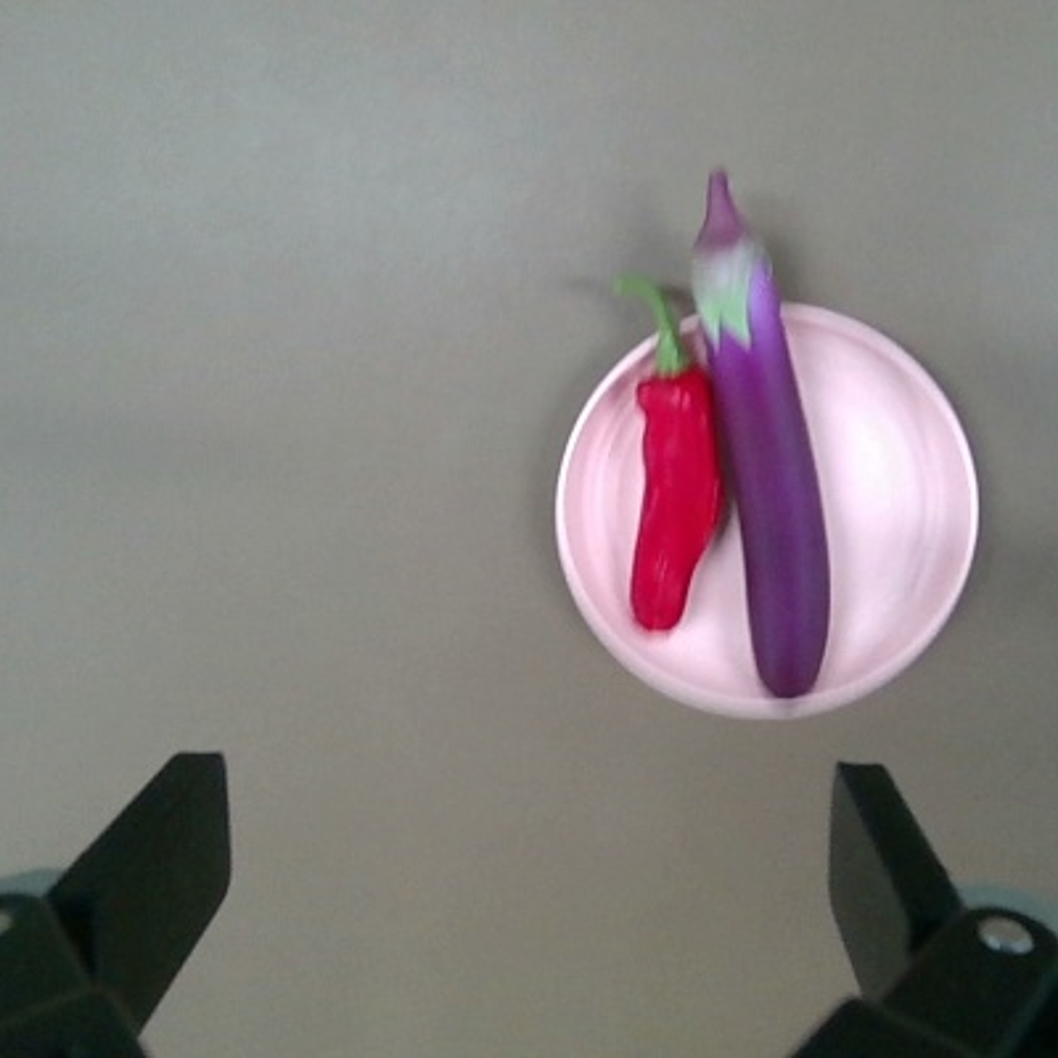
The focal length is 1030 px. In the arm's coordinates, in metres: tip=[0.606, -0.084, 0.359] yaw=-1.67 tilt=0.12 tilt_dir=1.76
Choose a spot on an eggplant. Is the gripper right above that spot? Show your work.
Eggplant: pixel (760, 411)
Going straight down, the gripper lands at: (656, 482)
Offset right in the picture: about 0.048 m
Offset up in the picture: about 0.035 m
Picture right, in the arm's axes = (cos(yaw), sin(yaw)) = (cos(-1.67), sin(-1.67)) = (-0.099, -0.995)
Picture up, in the arm's axes = (-sin(yaw), cos(yaw)) = (0.995, -0.099)
Move = offset right * picture right + offset up * picture up = 0.048 * (-0.099, -0.995) + 0.035 * (0.995, -0.099) = (0.030, -0.051) m
New position = tip + move = (0.606, -0.084) + (0.030, -0.051) = (0.636, -0.135) m
Distance to move = sqrt(0.030^2 + (-0.051)^2) = 0.059 m
Lined up (within 0.02 m)? 0.059 >= 0.02, so no
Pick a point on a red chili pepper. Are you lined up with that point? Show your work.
Red chili pepper: pixel (678, 448)
Going straight down, the gripper lands at: (656, 482)
Offset right in the picture: about 0.010 m
Offset up in the picture: about 0.016 m
Picture right, in the arm's axes = (cos(yaw), sin(yaw)) = (cos(-1.67), sin(-1.67)) = (-0.099, -0.995)
Picture up, in the arm's axes = (-sin(yaw), cos(yaw)) = (0.995, -0.099)
Move = offset right * picture right + offset up * picture up = 0.010 * (-0.099, -0.995) + 0.016 * (0.995, -0.099) = (0.015, -0.012) m
New position = tip + move = (0.606, -0.084) + (0.015, -0.012) = (0.621, -0.096) m
Distance to move = sqrt(0.015^2 + (-0.012)^2) = 0.019 m
Lined up (within 0.02 m)? 0.019 < 0.02, so yes
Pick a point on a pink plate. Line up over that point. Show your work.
Pink plate: pixel (895, 469)
Going straight down, the gripper lands at: (656, 482)
Offset right in the picture: about 0.114 m
Offset up in the picture: about 0.001 m
Picture right, in the arm's axes = (cos(yaw), sin(yaw)) = (cos(-1.67), sin(-1.67)) = (-0.099, -0.995)
Picture up, in the arm's axes = (-sin(yaw), cos(yaw)) = (0.995, -0.099)
Move = offset right * picture right + offset up * picture up = 0.114 * (-0.099, -0.995) + 0.001 * (0.995, -0.099) = (-0.010, -0.114) m
New position = tip + move = (0.606, -0.084) + (-0.010, -0.114) = (0.596, -0.198) m
Distance to move = sqrt((-0.010)^2 + (-0.114)^2) = 0.114 m
Lined up already (within 0.02 m)? 0.114 >= 0.02, so no
